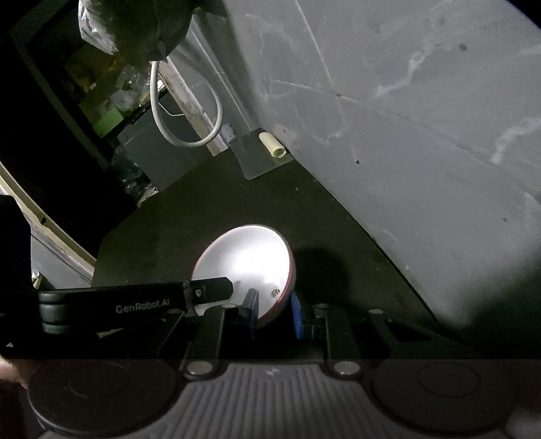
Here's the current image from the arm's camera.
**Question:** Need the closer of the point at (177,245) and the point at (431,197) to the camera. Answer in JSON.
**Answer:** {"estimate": "point at (431,197)"}

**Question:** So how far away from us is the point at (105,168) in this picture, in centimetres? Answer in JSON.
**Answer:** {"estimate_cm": 140.5}

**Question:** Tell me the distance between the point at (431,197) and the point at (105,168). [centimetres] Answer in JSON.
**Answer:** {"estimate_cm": 184.8}

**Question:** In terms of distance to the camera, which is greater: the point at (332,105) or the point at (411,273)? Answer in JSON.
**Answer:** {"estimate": "point at (411,273)"}

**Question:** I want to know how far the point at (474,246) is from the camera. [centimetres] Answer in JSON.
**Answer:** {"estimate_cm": 8.6}

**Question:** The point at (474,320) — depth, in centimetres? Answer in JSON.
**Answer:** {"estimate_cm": 10.6}

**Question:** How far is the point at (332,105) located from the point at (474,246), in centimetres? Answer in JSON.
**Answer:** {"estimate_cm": 12.3}

